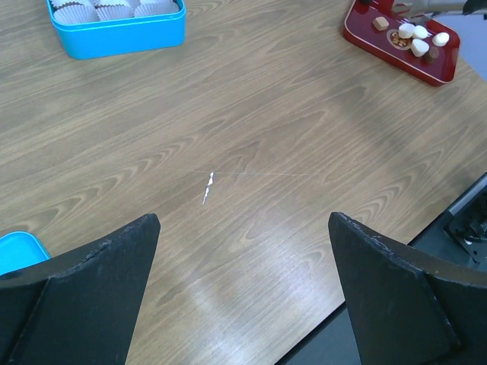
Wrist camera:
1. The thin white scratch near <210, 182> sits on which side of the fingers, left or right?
left
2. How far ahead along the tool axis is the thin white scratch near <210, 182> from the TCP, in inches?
7 in
